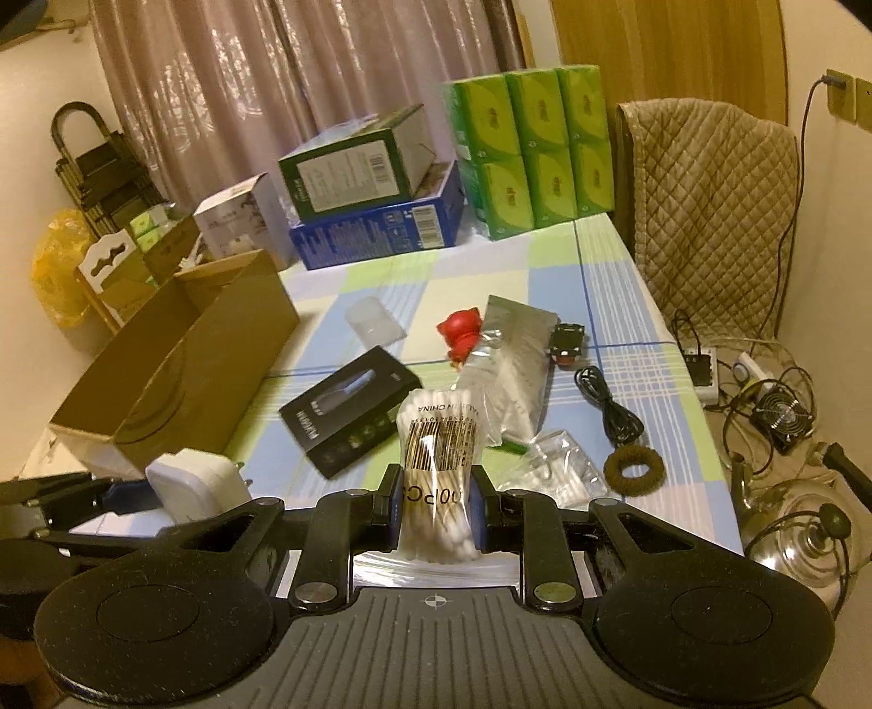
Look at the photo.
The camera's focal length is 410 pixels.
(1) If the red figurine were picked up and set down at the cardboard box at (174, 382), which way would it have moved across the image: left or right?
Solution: Left
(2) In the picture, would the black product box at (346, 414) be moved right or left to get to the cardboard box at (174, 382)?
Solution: Left
